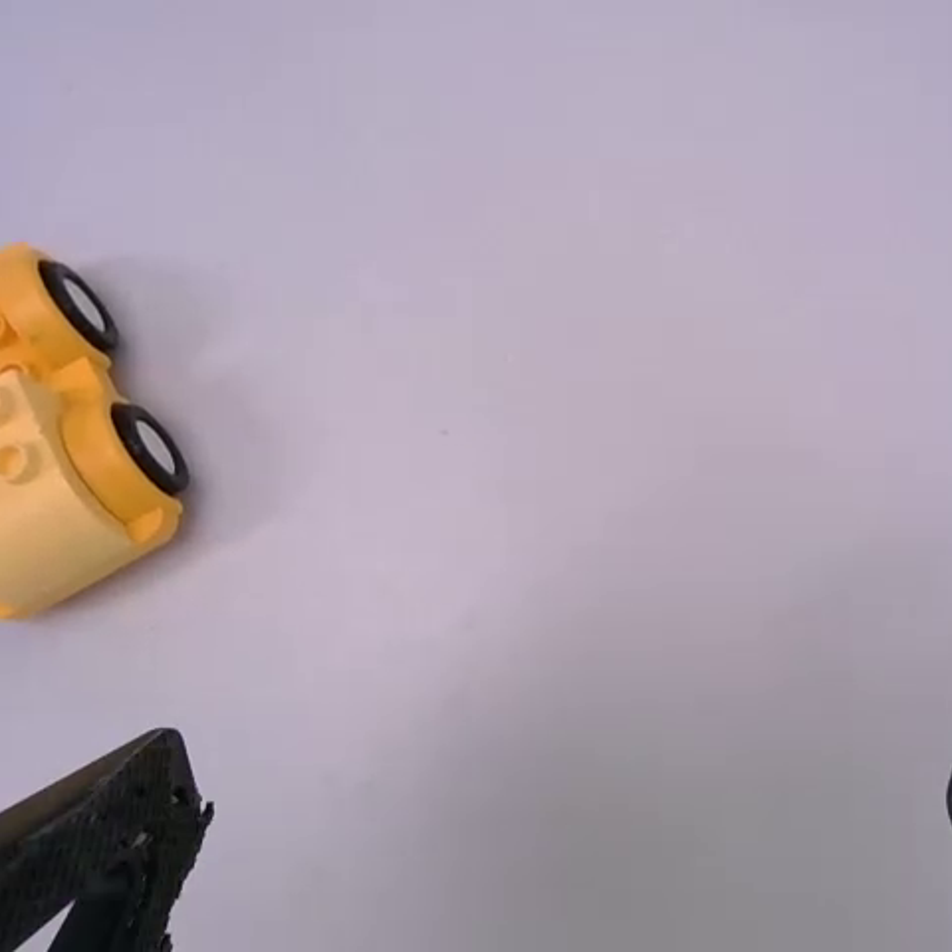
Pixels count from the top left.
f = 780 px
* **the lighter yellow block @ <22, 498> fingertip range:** 0.16 meters
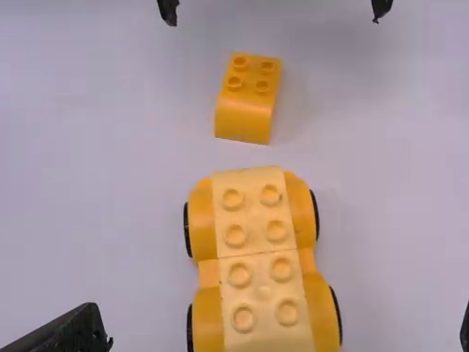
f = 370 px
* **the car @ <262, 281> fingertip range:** 0.05 meters
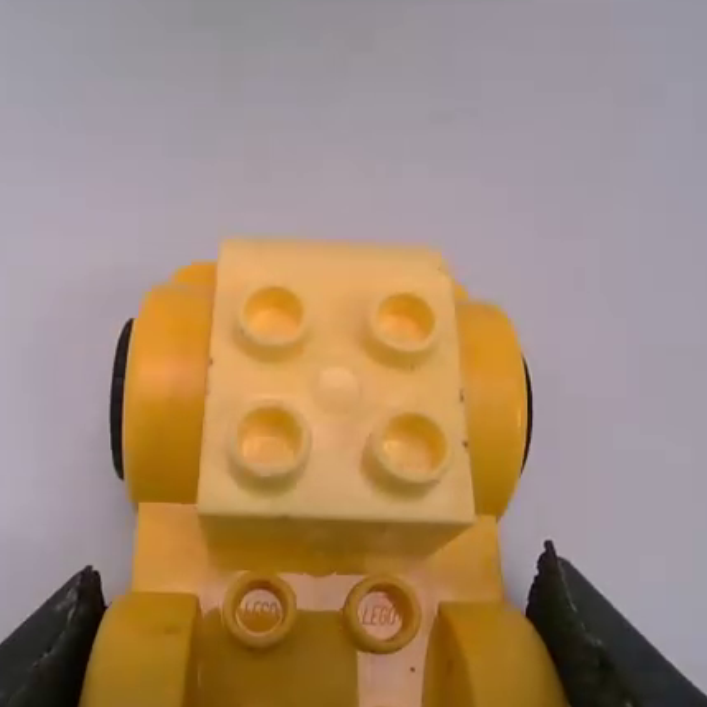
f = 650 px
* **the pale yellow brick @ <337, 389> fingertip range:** 0.04 meters
